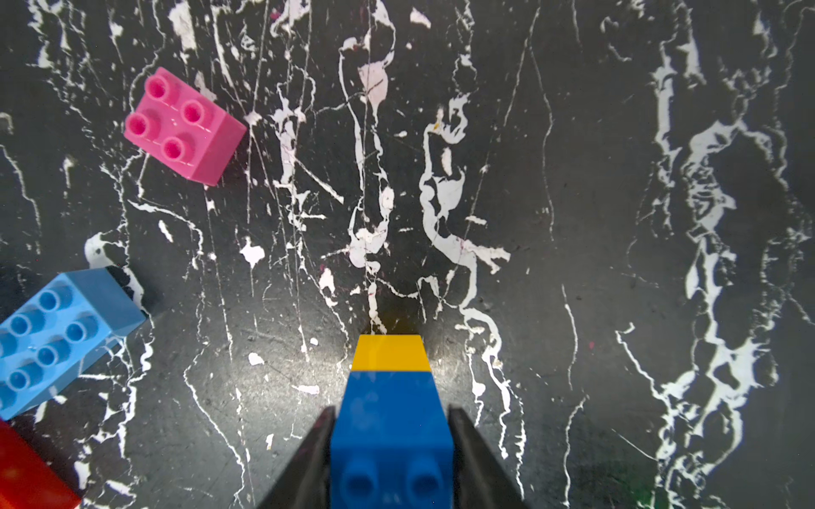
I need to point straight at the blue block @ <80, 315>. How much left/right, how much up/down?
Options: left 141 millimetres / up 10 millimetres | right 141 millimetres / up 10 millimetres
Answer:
left 141 millimetres / up 10 millimetres
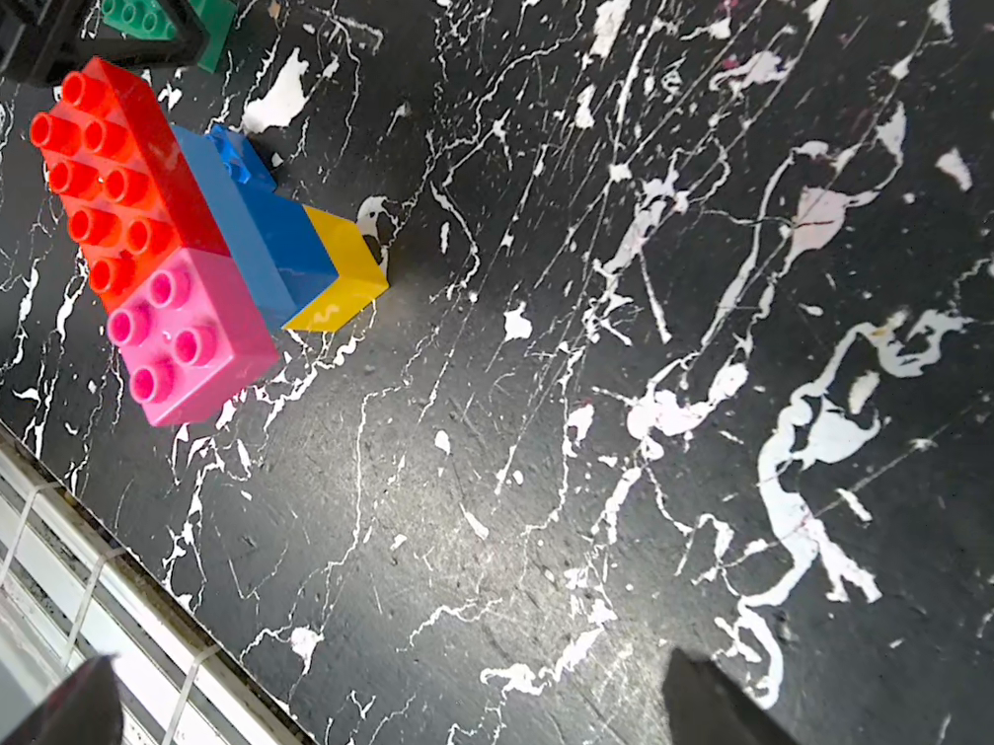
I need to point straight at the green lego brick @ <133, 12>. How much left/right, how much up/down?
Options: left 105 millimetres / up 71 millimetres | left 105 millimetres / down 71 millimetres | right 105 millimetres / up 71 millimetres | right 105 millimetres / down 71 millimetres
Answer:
left 105 millimetres / up 71 millimetres
